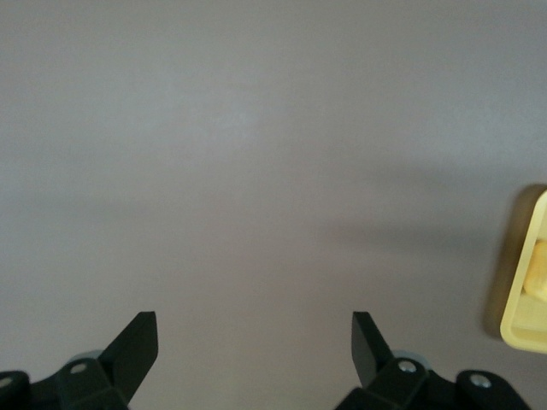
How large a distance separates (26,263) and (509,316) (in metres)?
0.84

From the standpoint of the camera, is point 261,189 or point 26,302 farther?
point 26,302

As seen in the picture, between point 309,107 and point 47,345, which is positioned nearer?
point 309,107

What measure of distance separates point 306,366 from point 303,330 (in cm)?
7.2

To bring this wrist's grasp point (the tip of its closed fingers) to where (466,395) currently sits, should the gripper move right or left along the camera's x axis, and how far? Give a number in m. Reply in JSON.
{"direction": "right", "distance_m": 0.064}

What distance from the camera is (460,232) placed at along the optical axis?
0.51 metres

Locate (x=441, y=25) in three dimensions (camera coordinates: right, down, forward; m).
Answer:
(0.234, -0.260, 0.465)

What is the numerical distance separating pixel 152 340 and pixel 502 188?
0.54 metres

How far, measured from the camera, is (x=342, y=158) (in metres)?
0.52

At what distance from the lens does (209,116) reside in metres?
0.53

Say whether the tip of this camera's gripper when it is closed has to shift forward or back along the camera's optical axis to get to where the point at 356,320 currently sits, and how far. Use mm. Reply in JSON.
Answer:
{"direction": "back", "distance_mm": 21}

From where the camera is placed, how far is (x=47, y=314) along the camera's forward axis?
632 millimetres

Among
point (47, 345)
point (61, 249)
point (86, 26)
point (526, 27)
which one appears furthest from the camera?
point (47, 345)

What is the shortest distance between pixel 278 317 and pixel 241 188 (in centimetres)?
23.2

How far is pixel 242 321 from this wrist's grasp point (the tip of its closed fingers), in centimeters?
44.5

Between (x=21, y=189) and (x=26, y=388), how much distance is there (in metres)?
0.63

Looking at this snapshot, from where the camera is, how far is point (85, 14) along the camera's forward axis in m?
0.52

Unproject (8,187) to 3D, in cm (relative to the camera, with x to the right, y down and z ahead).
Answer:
(-48.1, -3.8, 59.1)

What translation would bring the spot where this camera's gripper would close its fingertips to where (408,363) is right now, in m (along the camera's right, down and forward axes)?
(0.053, -0.013, -0.059)

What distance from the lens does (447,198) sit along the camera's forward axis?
0.51m

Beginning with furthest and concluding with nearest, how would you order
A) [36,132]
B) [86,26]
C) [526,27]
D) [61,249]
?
1. [61,249]
2. [36,132]
3. [86,26]
4. [526,27]

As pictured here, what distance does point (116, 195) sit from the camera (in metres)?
0.57

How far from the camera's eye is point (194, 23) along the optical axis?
19.79 inches

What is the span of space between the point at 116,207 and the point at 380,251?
1.488ft

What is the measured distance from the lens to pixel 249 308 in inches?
22.77

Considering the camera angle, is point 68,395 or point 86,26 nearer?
point 68,395

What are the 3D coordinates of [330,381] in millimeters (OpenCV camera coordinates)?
(96, 307, 585)
